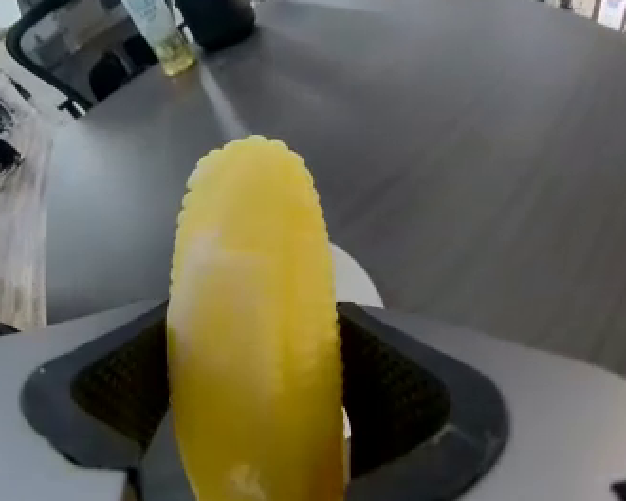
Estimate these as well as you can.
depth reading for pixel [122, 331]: 6.3 centimeters
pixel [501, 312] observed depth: 17.3 centimeters
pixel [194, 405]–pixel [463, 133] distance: 26.9 centimeters
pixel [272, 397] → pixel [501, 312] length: 16.2 centimeters
